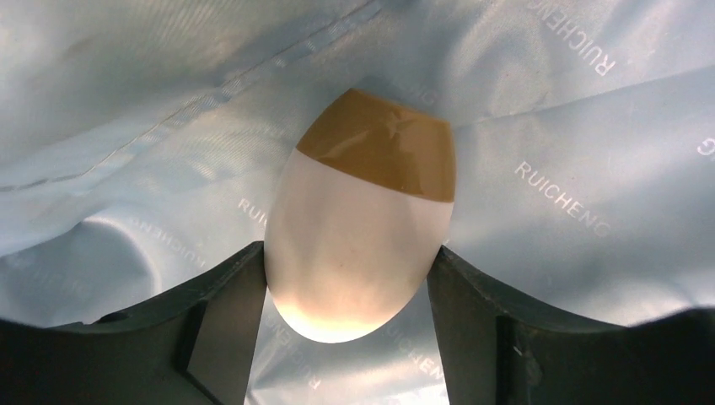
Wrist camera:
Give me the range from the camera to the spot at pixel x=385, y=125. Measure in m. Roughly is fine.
0.13 metres
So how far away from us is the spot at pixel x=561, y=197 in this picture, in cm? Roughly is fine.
15 centimetres
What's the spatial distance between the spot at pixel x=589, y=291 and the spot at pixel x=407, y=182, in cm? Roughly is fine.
9 centimetres
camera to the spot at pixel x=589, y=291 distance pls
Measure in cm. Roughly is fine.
15 centimetres
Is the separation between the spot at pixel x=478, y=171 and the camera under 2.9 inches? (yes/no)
no
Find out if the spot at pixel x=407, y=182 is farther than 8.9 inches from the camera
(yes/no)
no
